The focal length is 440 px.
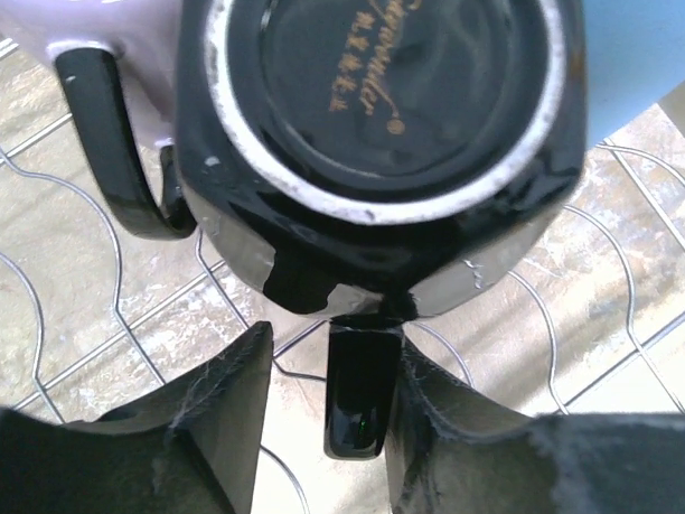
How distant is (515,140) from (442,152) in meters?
0.012

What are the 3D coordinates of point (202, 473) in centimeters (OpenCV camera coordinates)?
(-2.4, 3.7, 7.4)

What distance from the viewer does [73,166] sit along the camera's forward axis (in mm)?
216

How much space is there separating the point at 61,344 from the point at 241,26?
0.203 metres

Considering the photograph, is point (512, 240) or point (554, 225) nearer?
point (512, 240)

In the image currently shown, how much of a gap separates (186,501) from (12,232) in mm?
207

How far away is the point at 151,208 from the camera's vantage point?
98 millimetres

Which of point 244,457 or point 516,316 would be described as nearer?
point 244,457

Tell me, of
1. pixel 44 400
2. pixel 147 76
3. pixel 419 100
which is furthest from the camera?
pixel 44 400

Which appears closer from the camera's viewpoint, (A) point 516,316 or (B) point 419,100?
(B) point 419,100

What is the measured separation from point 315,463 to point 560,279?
0.149m

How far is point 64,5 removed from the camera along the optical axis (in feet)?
0.278

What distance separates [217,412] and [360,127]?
0.059 m

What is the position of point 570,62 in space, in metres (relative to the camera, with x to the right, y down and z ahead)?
(0.036, -0.031, 0.068)

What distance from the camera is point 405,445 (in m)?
0.081

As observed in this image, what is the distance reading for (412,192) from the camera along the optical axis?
0.070 m

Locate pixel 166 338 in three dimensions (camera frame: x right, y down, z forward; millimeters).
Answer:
(-85, 39, 210)

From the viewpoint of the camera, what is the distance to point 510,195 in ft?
0.231

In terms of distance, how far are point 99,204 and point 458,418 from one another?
20.8cm

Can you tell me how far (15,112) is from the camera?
0.712 feet

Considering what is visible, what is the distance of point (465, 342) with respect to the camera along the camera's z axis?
0.694 feet

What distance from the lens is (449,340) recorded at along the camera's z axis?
0.693 feet

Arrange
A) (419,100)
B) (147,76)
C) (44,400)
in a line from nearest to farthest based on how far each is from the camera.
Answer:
(419,100), (147,76), (44,400)
